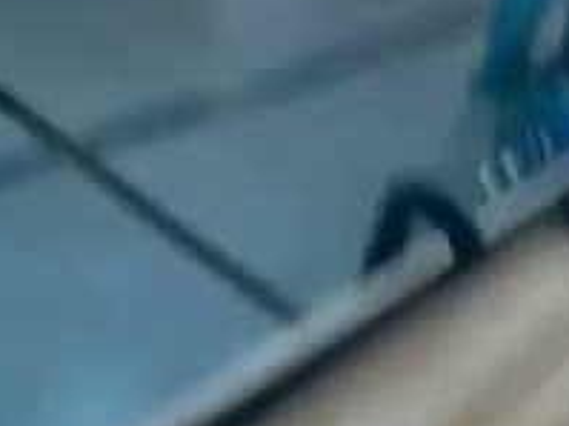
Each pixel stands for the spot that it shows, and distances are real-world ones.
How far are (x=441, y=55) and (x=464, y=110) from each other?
35.7 cm

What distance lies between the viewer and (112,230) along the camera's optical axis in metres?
2.142

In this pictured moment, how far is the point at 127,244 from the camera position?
211.0 cm

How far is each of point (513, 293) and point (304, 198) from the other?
5.554ft

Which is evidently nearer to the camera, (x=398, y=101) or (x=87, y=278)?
(x=87, y=278)

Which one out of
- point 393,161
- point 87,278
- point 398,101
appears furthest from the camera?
point 398,101

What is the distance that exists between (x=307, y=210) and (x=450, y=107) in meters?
0.788

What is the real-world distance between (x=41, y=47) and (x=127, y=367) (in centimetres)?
127.1

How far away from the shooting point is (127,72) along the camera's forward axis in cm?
271.9

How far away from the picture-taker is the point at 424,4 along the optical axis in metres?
3.593

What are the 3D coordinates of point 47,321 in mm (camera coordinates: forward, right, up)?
(1865, -461, -217)

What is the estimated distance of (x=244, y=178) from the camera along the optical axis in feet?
7.922

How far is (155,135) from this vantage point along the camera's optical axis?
8.216 feet

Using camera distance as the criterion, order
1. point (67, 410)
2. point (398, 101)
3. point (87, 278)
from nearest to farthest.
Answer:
1. point (67, 410)
2. point (87, 278)
3. point (398, 101)

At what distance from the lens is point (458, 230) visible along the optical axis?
27.35 inches

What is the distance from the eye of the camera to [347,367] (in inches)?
23.41

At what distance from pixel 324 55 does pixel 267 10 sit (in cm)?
31.5

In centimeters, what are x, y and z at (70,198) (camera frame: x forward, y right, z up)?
(221.8, -48.6, 2.6)

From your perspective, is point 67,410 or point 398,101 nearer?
point 67,410

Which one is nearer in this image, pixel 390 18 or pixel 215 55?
pixel 215 55

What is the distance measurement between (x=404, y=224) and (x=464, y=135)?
2092 mm

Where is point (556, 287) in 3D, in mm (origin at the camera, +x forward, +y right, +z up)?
(710, 214, -58)

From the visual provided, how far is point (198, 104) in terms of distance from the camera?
2649mm
